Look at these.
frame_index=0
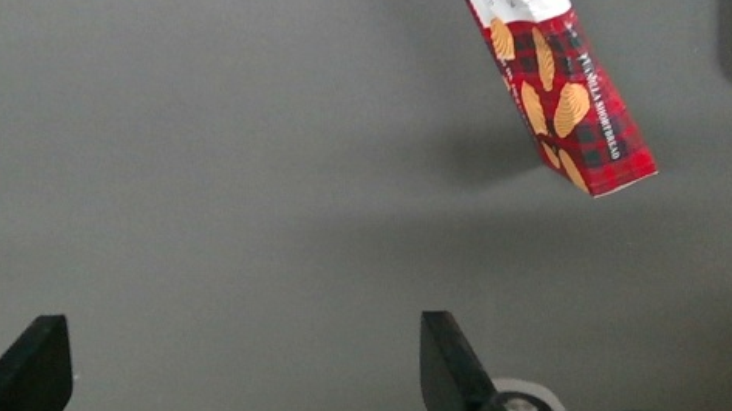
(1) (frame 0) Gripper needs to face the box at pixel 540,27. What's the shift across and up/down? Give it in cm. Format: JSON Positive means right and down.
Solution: {"right_cm": 17, "down_cm": -8}
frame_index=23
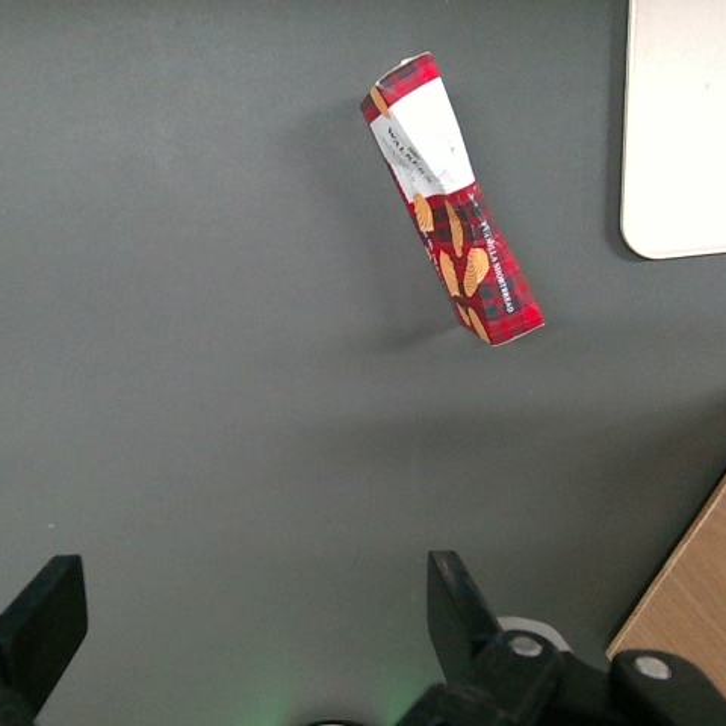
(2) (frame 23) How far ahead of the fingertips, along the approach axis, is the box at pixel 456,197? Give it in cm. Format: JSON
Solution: {"value_cm": 27}
